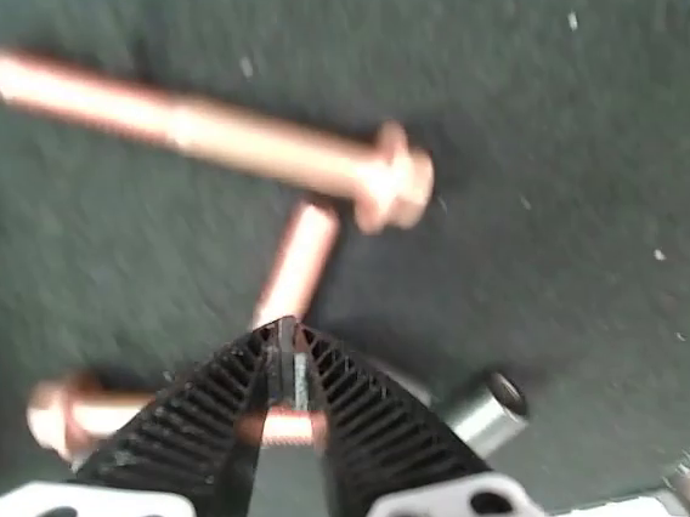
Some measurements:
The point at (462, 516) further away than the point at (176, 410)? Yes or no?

no

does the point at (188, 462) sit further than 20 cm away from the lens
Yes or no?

no

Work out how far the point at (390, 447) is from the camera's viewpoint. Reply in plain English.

The depth is 8.9 cm.

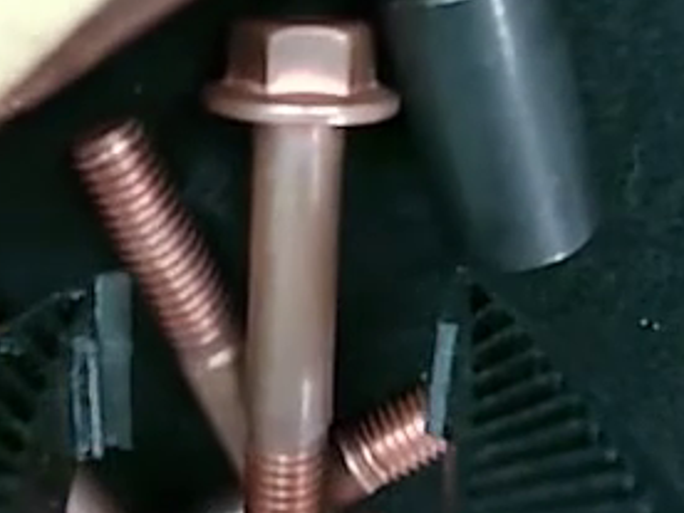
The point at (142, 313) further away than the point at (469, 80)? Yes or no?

yes

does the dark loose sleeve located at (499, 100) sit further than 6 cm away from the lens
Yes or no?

yes

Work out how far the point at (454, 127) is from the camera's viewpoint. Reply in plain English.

The depth is 12.4 cm.

